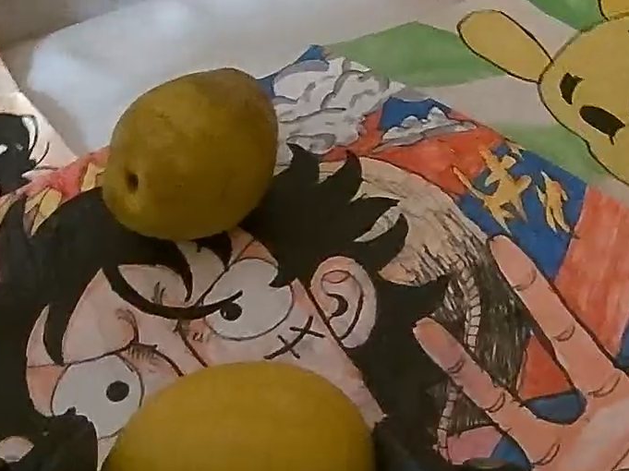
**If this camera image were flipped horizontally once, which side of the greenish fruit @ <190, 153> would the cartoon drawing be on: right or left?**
left

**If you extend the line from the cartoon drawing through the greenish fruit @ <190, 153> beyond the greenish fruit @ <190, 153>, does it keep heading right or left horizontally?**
left

